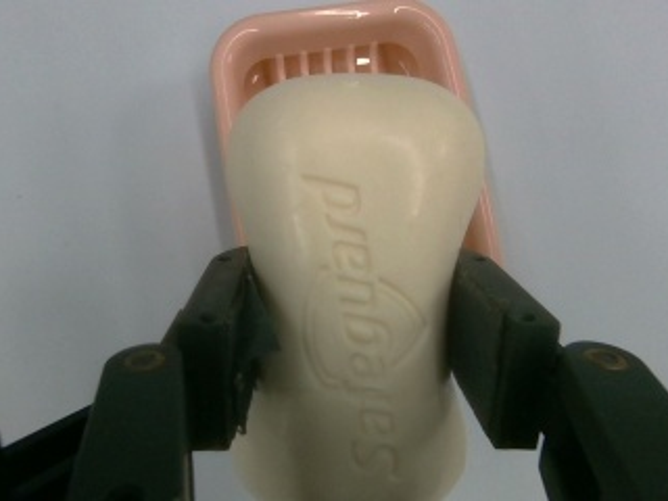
Query: What depth does the camera see the spot at [412, 147] at?
a: 0.082 metres
b: 0.045 metres
Result: a
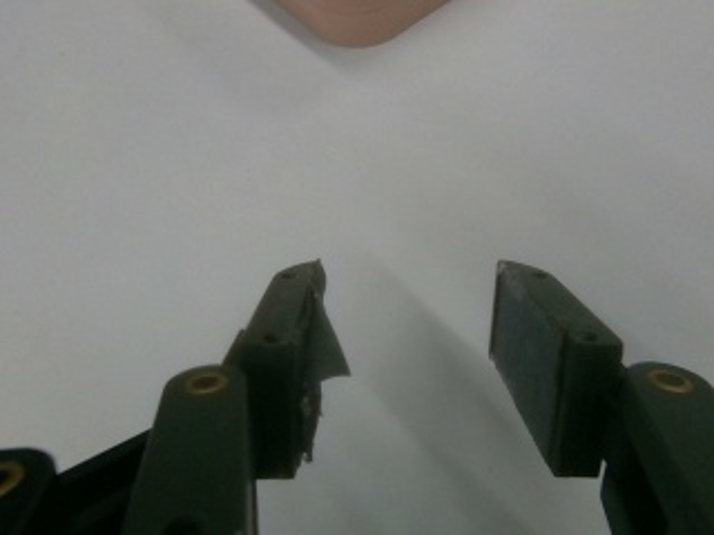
Query: What depth does the camera see the spot at [155, 286] at?
a: 0.144 metres
b: 0.285 metres
Result: a
